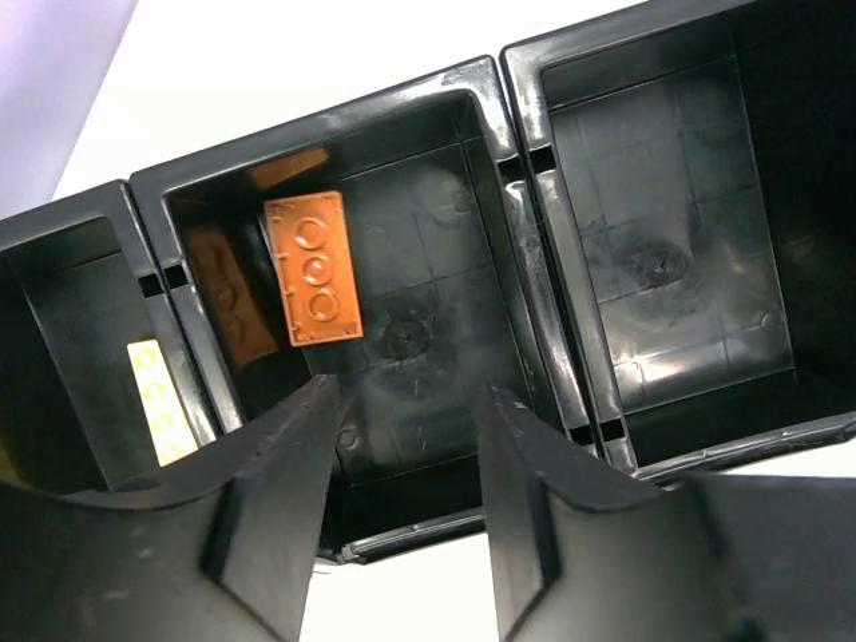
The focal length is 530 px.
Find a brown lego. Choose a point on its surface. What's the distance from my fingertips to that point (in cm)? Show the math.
Where the fingertips would meet: at (403, 389), depth: about 14.9 cm
Brown lego: at (308, 228), depth: about 22.4 cm
Ahead = object depth - fingertip depth = 22.4 - 14.9 = 7.5 cm
Right of the fingertips: about -4.4 cm
Down from the fingertips: about -6.0 cm
Distance = sqrt(ahead^2 + right^2 + down^2) = sqrt(7.5^2 + (-4.4)^2 + (-6.0)^2) = 10.6 cm
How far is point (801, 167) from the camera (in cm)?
20.0
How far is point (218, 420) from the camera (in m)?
0.17
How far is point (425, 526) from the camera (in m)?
0.22
